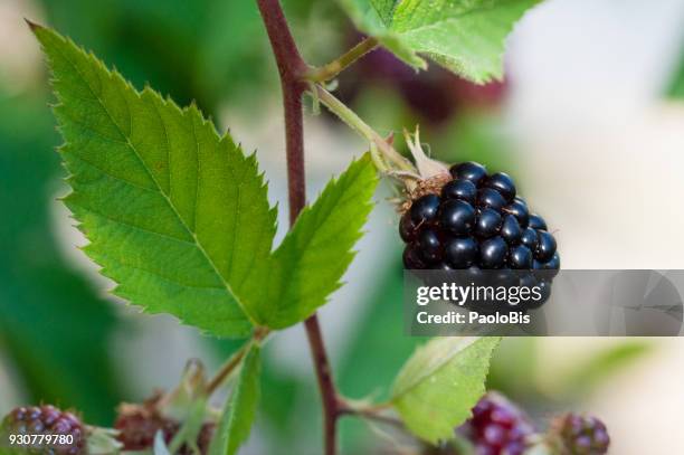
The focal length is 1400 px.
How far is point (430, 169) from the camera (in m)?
0.185
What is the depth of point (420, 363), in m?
0.205
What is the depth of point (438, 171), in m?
0.184
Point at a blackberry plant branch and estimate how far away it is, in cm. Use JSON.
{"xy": [363, 131], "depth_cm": 17.6}
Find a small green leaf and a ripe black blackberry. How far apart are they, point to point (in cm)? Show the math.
Small green leaf: pixel (159, 195), depth ≈ 18.2 cm
Ripe black blackberry: pixel (477, 227), depth ≈ 18.2 cm
Difference in the image plane ≈ 4.2 cm
Depth difference = 18.2 − 18.2 = 0.0 cm
Distance = √(difference in the image plane² + depth difference²) = √(4.2² + 0.0²) = 4.2 cm
